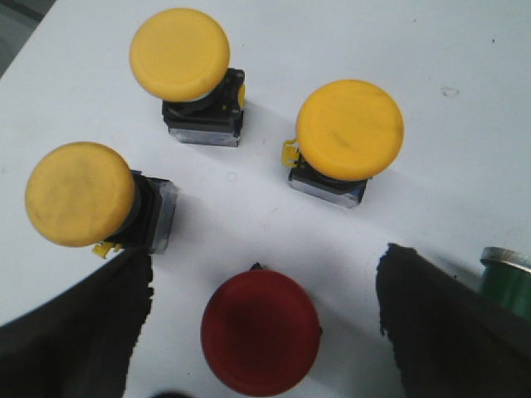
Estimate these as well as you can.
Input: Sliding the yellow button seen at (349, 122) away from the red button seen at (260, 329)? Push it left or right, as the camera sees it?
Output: Right.
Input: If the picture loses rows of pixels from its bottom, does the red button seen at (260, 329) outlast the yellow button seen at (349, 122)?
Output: No.
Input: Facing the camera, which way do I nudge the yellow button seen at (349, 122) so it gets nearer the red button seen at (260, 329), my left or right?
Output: Right.
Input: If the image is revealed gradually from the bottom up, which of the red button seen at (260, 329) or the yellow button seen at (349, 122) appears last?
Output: The yellow button.
